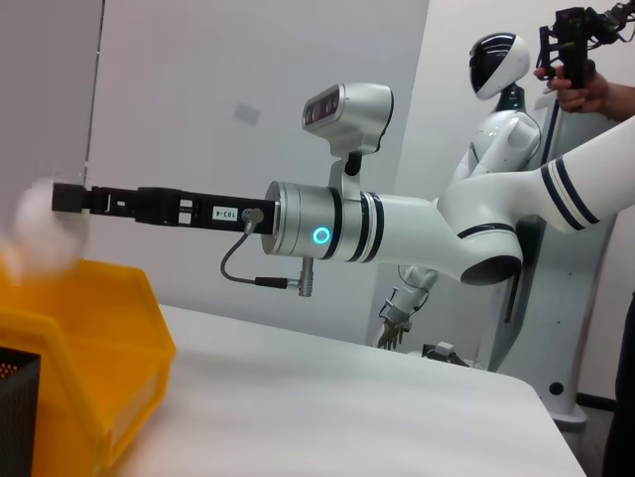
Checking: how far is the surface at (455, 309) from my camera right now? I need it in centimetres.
278
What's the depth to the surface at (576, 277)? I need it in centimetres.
200
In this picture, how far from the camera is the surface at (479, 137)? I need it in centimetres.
194
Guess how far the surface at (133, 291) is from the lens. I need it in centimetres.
47
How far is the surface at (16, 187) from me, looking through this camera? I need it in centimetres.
66
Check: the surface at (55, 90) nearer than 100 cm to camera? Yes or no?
Yes.
